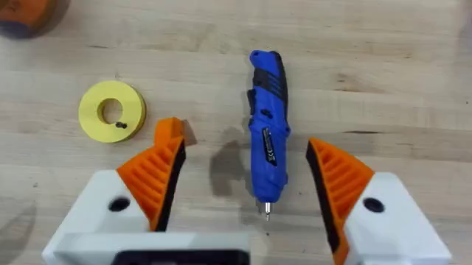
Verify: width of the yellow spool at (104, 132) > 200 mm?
Nope
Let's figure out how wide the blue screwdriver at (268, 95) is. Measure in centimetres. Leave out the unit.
5.1
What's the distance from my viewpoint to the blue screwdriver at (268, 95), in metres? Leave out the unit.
0.358
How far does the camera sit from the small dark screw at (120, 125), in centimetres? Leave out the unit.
36.5
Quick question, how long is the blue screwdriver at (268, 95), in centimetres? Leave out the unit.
20.1
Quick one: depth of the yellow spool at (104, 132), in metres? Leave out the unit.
0.377
